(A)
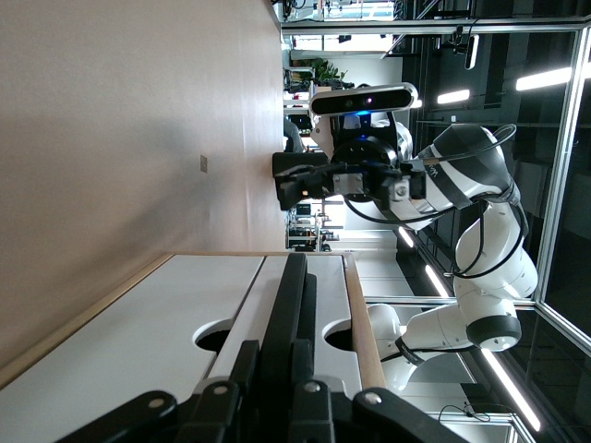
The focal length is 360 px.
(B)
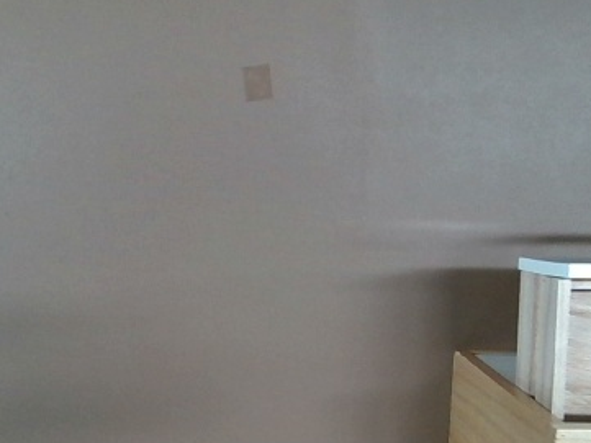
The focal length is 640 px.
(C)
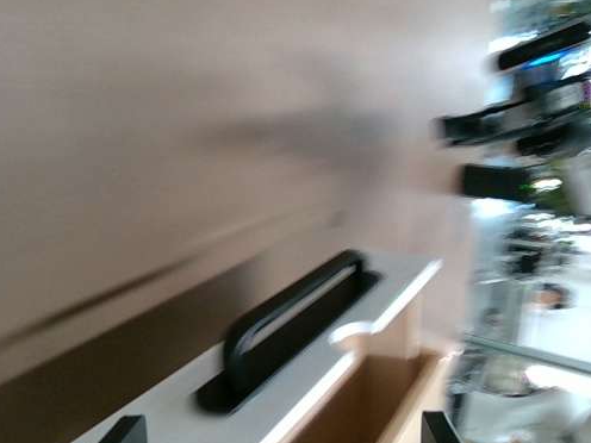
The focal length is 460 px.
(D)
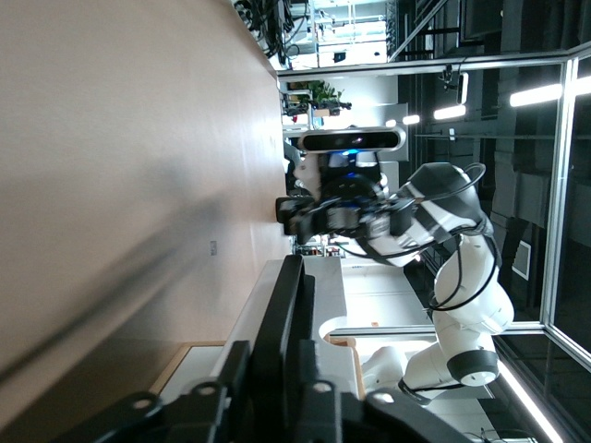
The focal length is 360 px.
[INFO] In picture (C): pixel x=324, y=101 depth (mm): 580
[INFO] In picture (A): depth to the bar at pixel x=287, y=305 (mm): 195
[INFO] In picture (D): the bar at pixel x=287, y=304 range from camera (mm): 189
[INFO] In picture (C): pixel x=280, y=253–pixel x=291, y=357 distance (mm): 272
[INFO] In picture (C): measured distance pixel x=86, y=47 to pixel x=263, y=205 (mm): 238
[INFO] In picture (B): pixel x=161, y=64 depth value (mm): 567
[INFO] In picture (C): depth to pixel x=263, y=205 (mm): 506
